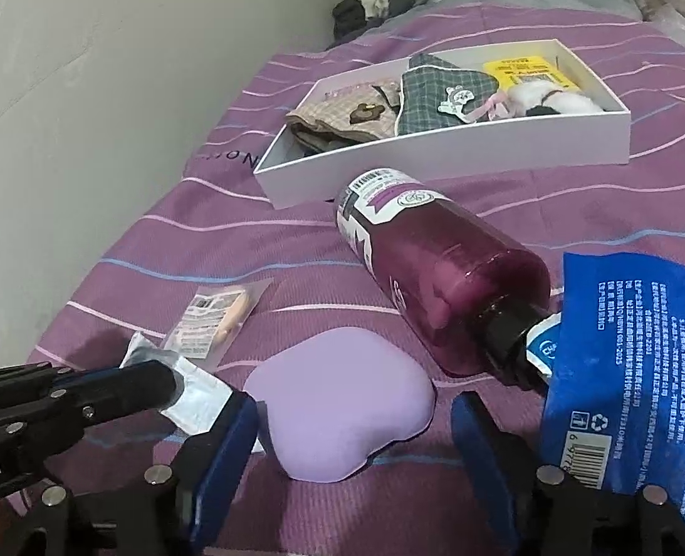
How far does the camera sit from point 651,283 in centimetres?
9.0

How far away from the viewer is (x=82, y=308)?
0.789 ft

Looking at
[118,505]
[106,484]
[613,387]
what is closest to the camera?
[118,505]

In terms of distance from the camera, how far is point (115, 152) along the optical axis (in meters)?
0.453

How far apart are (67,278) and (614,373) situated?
1.769 ft

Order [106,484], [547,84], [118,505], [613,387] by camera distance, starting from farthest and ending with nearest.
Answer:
[547,84]
[106,484]
[613,387]
[118,505]

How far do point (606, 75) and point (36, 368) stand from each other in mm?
469

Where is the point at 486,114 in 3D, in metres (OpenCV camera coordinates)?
(0.096, -0.111, 0.229)

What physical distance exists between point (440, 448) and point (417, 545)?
0.111 ft

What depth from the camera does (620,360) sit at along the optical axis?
83mm

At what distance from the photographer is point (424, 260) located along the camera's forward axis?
137mm

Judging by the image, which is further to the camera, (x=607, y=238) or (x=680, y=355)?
(x=607, y=238)

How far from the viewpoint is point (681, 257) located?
0.426ft

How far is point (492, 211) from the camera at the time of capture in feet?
0.697

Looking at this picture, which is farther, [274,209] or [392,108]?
[274,209]

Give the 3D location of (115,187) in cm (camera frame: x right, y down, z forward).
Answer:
(-31.6, -12.9, 45.9)

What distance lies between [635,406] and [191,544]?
10.9 cm

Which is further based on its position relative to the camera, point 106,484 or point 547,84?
point 547,84

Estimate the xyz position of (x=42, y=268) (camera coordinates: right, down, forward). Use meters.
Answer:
(-0.376, -0.017, 0.374)

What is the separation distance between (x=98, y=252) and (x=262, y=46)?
0.515m

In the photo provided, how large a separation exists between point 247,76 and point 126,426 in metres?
0.669

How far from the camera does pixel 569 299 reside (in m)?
0.101

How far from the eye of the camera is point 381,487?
10.2cm
